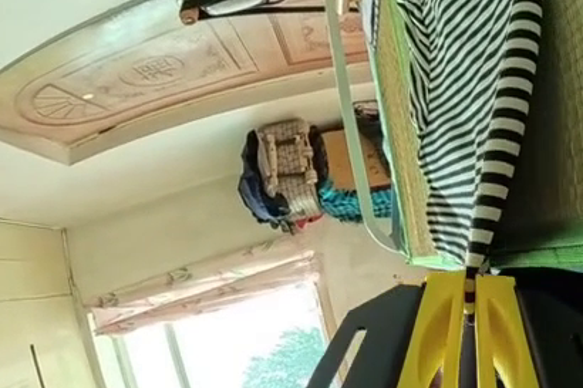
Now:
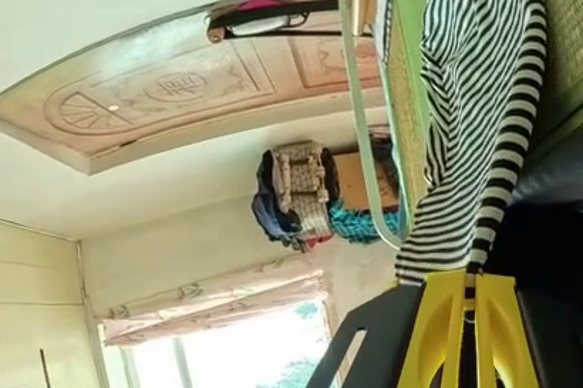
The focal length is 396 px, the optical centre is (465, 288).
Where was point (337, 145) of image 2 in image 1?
[324, 122]
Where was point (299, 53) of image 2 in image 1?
[281, 30]
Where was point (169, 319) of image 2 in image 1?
[160, 305]
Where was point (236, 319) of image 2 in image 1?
[227, 303]
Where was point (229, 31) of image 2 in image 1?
[204, 12]
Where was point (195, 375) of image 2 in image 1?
[188, 361]
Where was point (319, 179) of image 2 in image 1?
[307, 160]
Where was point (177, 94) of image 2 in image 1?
[153, 78]
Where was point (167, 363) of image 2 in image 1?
[159, 349]
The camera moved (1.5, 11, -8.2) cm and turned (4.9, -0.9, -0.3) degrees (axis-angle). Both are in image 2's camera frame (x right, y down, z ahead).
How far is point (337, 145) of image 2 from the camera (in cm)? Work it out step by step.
Same point in image 1: (324, 122)
Lens distortion: too large to triangulate
Estimated depth ≈ 280.0 cm
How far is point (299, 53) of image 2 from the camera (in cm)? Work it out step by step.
Same point in image 1: (281, 30)
Lens distortion: too large to triangulate
Estimated depth ≈ 171.4 cm
